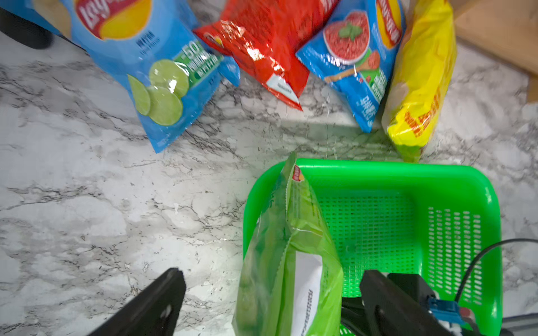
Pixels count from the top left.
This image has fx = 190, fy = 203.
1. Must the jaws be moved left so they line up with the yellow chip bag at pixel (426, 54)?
nope
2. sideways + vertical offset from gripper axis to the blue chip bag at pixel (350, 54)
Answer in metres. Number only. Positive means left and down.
[-0.106, -0.105]
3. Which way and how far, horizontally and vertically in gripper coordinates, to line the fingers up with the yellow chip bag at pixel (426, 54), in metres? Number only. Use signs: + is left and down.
[-0.210, -0.106]
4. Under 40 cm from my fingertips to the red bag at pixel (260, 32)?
yep
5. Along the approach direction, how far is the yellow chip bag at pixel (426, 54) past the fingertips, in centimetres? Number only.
23.2
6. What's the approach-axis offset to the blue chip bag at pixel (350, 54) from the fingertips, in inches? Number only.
9.0
